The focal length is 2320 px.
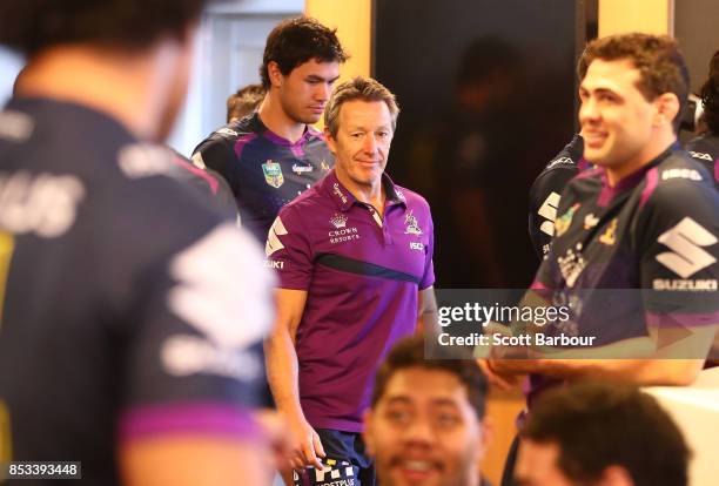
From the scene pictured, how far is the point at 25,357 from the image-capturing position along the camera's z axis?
162 cm

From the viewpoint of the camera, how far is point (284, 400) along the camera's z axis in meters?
7.09

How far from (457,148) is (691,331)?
471 centimetres

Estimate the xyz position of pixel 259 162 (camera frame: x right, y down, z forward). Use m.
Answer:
(-0.37, -0.30, 8.59)

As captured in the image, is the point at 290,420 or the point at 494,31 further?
the point at 494,31

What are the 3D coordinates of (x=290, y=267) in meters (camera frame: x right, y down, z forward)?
(-0.22, 0.08, 7.25)

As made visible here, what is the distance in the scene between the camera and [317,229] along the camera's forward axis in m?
7.30

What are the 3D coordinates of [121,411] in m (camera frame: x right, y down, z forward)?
(-0.16, 0.12, 1.60)

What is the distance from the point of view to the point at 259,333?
1.67 metres

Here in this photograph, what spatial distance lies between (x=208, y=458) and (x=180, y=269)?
0.44ft

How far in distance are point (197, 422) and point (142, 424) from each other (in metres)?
0.04

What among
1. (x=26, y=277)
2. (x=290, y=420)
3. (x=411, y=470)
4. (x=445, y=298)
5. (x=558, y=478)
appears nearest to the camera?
(x=26, y=277)

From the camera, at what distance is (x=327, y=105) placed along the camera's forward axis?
7.75 m

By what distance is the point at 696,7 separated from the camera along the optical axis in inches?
375

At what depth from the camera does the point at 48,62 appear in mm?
1774

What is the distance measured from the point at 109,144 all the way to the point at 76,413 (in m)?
0.22

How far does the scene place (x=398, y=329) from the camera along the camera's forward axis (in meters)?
7.26

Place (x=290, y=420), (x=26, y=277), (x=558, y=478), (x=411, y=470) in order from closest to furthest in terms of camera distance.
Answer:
(x=26, y=277) → (x=558, y=478) → (x=411, y=470) → (x=290, y=420)

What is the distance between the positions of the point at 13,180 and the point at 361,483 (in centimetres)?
559

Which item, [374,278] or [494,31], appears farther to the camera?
[494,31]

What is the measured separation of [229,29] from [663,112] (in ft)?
35.6

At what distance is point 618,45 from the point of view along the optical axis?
5.11m

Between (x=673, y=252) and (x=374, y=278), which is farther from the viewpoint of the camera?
(x=374, y=278)
